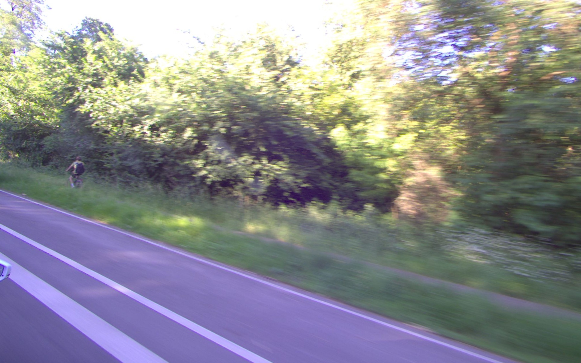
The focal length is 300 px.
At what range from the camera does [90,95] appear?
14562mm

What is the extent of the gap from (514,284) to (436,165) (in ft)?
22.3

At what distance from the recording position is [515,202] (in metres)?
8.65

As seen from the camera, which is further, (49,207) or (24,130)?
(24,130)

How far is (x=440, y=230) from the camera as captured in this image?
9264mm

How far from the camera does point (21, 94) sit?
73.7 ft

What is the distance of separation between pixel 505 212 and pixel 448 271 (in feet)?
17.0

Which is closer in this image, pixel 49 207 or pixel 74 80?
pixel 49 207

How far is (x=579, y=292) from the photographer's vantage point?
630 centimetres

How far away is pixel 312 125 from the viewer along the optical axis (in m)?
12.9

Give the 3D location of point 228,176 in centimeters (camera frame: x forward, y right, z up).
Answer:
(1267, -267, 52)

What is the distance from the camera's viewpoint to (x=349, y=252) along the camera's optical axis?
28.5 ft

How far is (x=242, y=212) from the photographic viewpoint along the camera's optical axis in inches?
456

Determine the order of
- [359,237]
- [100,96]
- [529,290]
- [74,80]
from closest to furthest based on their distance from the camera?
1. [529,290]
2. [359,237]
3. [100,96]
4. [74,80]

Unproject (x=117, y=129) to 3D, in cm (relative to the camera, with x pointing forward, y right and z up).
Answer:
(1762, -1027, 339)

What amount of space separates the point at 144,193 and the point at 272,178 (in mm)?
6169

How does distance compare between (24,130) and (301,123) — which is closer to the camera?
(301,123)

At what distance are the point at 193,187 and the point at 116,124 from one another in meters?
6.02

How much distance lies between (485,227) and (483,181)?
1.51 meters

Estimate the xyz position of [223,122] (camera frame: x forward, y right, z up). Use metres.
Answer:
(11.65, -2.65, 2.53)

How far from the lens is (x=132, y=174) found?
57.1 ft

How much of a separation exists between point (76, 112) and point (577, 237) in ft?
77.8

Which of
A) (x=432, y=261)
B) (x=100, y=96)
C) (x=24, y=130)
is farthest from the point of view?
(x=24, y=130)
